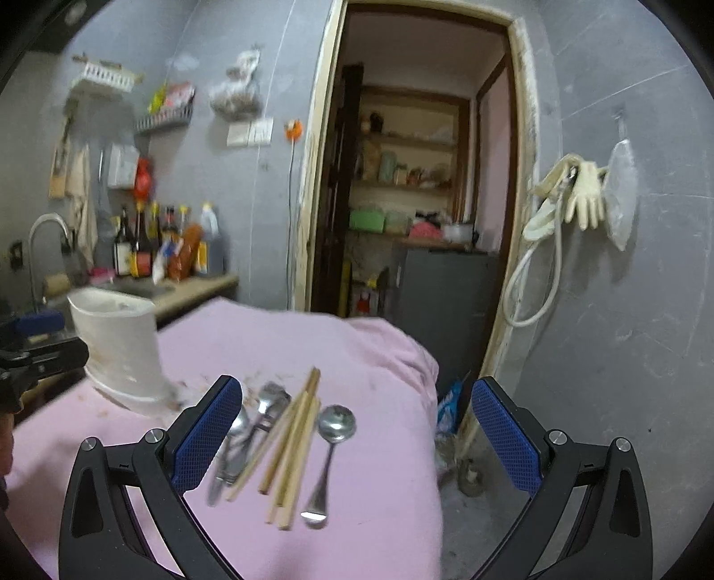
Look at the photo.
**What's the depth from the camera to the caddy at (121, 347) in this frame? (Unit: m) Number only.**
0.22

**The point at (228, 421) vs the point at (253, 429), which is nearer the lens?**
point at (228, 421)

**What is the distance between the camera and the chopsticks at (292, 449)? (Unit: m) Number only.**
0.25

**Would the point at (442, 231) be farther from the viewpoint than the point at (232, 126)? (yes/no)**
Yes.

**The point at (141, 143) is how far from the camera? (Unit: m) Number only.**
0.75

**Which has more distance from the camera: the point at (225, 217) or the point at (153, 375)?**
point at (225, 217)

